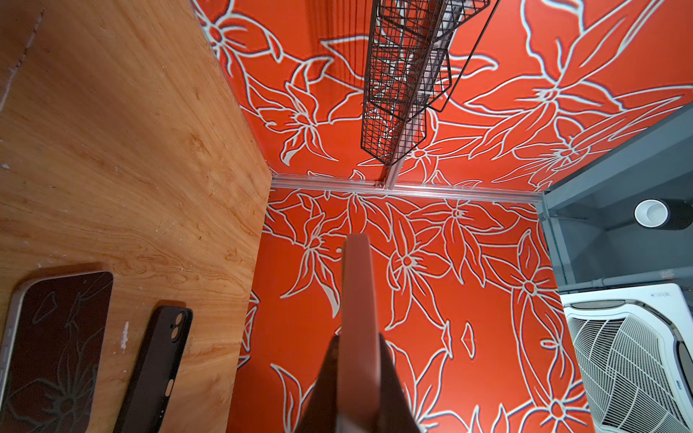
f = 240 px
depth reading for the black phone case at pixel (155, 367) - 31.8 cm
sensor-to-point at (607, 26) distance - 38.5 cm
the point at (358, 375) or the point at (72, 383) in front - The point at (358, 375)
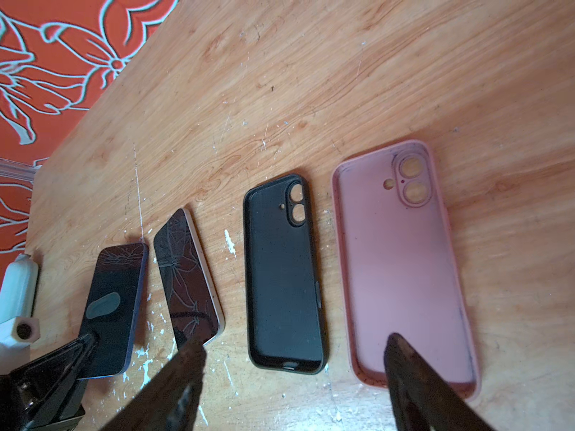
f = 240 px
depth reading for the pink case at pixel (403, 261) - 16.4 cm
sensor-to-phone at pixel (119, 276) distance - 34.4 cm
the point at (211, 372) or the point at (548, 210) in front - The point at (548, 210)
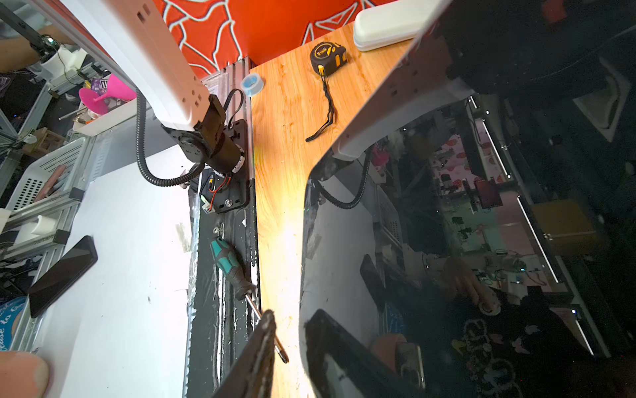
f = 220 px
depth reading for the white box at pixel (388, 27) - 42.1 cm
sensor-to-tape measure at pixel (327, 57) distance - 45.0 cm
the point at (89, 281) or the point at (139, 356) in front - The point at (139, 356)
